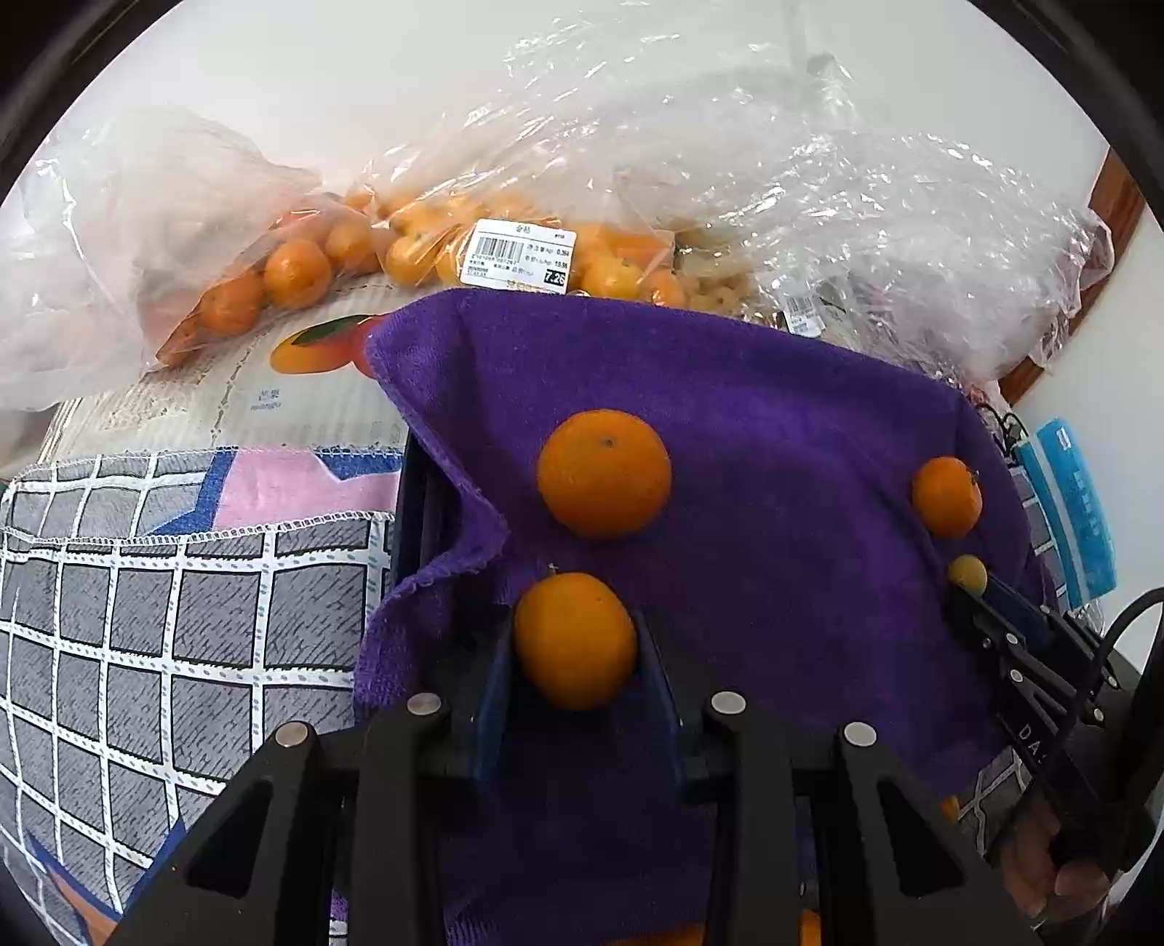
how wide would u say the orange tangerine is 2.9 cm
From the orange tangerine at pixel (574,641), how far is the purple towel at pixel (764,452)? 13.3 cm
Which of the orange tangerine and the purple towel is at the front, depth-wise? the orange tangerine
